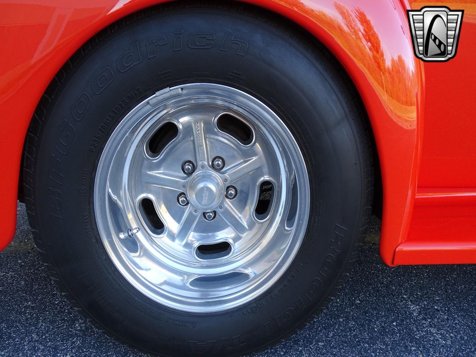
Prompt: Quick check: width of the wheel rim lip? A rough figure will do.
Response: 413 millimeters

Prompt: Quick check: width of the polished aluminum wheel? A rough figure will do.
Response: 407 millimeters

Prompt: Quick check: width of the wheel center cap? A rough figure will do.
Response: 72 millimeters

Prompt: How far does the oval wheel slot at <213, 251> extend at its longest? A rough figure will do.
Response: 73 millimeters

Prompt: depth from camera for the wheel rim lip
A rough figure will do.
Response: 1027 millimeters

Prompt: Can you measure the wheel center cap at <205, 190> to the polished aluminum wheel at <202, 197>? A rough figure will do.
Response: 16 millimeters

